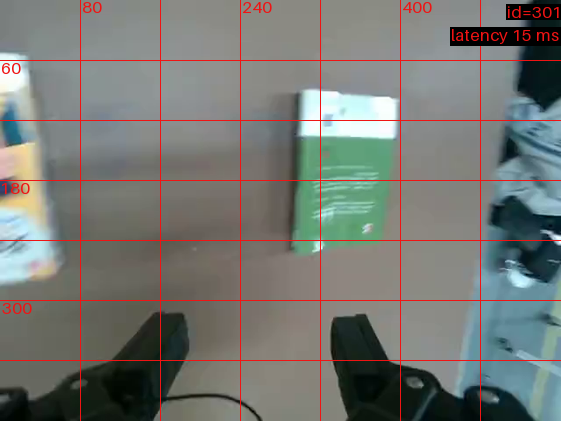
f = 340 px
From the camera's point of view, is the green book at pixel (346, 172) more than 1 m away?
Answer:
nope
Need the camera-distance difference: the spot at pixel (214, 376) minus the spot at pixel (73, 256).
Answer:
0.125 m
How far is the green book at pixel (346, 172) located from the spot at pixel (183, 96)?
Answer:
0.261 m
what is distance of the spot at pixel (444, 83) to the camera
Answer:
0.582 m
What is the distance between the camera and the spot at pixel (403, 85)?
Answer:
0.551 m
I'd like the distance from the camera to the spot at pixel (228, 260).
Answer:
0.514 m
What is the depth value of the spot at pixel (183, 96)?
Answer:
0.432 m
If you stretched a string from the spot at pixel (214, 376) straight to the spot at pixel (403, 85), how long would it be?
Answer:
0.570 m
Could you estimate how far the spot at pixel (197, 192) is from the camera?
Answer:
0.470 m
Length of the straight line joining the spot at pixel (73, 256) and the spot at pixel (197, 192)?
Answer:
0.177 m
